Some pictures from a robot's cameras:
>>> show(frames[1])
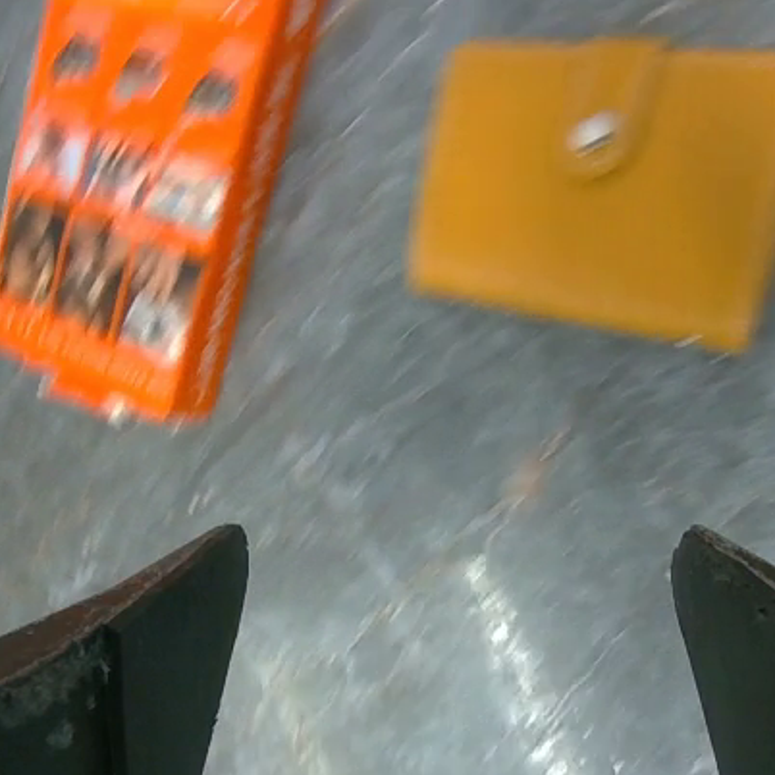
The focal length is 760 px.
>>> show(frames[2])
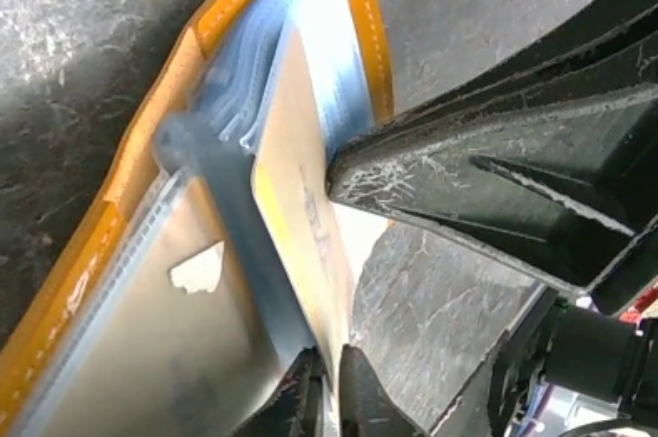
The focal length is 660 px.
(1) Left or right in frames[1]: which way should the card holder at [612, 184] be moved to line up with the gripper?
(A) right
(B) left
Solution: (B) left
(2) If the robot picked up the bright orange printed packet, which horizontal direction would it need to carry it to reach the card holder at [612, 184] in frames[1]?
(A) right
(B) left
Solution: (A) right
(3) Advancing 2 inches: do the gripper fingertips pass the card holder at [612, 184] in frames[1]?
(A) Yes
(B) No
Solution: (B) No
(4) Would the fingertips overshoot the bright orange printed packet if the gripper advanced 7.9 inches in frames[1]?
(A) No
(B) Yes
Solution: (B) Yes
